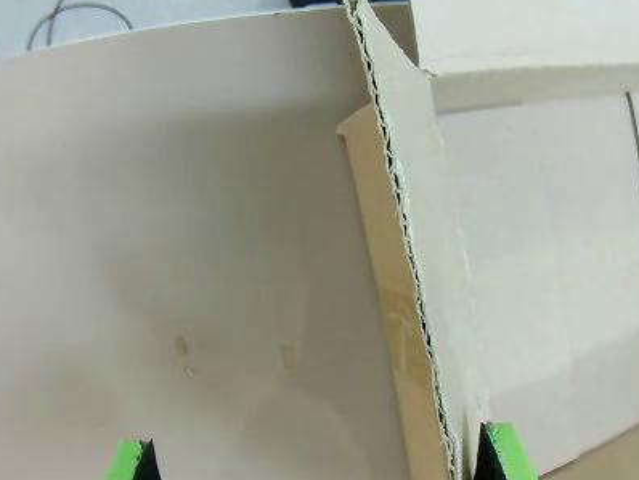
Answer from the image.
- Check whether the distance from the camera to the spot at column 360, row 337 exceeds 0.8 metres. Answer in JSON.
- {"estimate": false}
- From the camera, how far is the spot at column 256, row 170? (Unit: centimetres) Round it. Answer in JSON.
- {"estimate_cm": 31}
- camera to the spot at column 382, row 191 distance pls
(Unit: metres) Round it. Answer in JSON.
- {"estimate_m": 0.30}
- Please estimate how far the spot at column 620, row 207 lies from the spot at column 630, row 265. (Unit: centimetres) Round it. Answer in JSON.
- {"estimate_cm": 4}
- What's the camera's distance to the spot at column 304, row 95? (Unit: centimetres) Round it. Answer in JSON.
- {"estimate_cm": 32}
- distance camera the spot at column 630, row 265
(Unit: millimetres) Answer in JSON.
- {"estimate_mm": 380}
